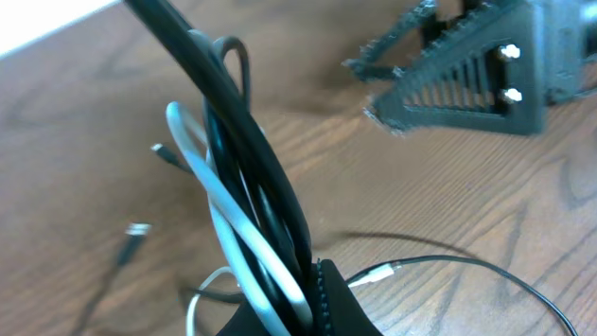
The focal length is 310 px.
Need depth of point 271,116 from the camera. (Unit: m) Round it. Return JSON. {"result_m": 0.36}
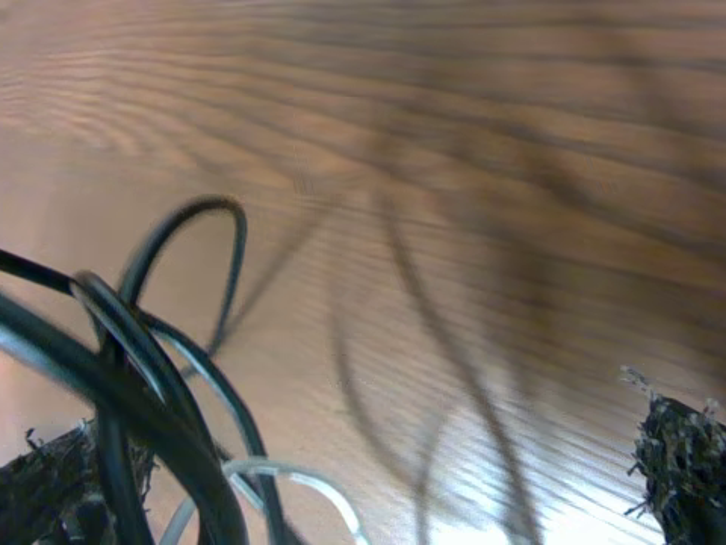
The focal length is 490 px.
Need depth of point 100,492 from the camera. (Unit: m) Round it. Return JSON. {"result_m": 0.08}
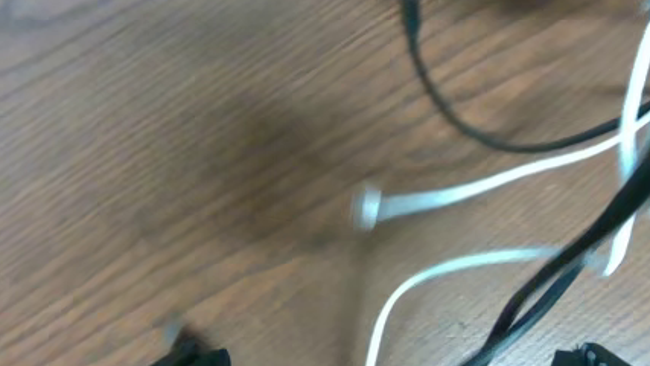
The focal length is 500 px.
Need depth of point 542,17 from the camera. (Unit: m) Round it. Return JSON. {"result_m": 0.28}
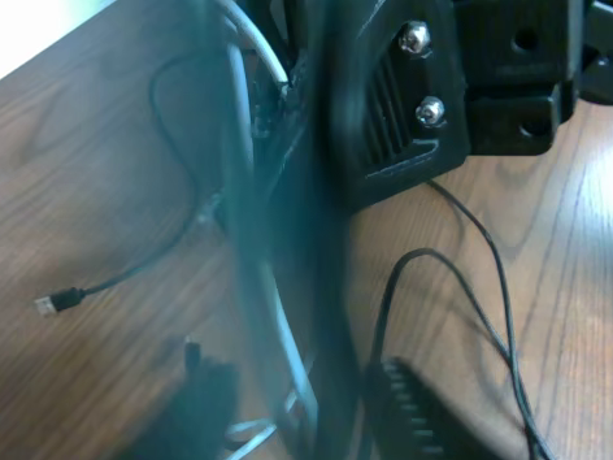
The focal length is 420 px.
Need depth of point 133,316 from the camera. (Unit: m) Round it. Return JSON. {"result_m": 0.33}
